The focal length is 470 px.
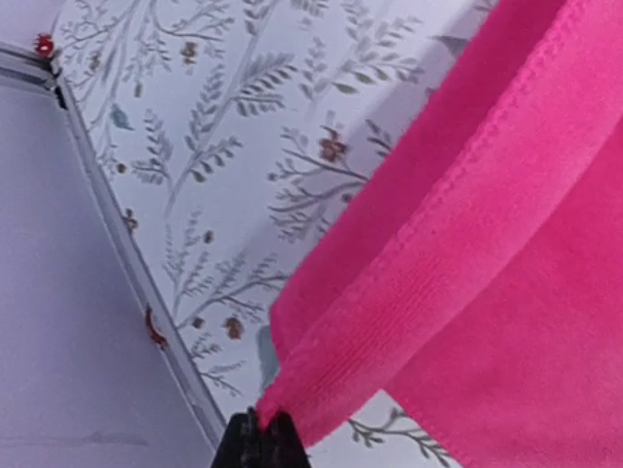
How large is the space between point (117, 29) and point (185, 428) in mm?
279

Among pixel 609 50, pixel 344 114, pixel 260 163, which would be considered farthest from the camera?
pixel 260 163

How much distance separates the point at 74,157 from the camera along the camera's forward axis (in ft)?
1.255

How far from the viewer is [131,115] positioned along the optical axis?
0.901ft

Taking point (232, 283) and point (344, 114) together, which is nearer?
point (344, 114)

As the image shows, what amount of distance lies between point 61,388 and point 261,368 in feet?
0.423

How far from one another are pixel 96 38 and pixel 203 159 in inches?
6.43

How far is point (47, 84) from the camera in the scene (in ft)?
1.326

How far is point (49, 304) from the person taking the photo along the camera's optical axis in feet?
0.895

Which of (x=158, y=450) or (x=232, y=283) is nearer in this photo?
(x=232, y=283)

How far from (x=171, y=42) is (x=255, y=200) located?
4.72 inches

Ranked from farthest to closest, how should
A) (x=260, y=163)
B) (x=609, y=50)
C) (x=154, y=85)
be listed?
(x=154, y=85), (x=260, y=163), (x=609, y=50)

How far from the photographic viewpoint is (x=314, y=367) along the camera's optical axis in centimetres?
10.0

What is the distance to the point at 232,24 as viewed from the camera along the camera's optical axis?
0.231m

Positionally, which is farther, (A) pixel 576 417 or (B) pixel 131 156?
(B) pixel 131 156

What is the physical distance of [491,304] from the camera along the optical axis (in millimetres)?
148

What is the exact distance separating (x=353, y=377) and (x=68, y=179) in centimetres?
34.0

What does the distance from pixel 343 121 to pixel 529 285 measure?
100 mm

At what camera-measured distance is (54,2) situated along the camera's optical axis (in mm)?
360

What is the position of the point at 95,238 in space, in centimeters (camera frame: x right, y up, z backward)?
(-16.8, -0.5, -34.3)

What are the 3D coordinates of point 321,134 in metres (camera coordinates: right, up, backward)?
(0.004, 0.043, -0.200)

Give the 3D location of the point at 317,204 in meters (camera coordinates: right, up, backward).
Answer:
(0.002, 0.012, -0.200)

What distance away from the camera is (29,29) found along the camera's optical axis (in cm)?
36.6
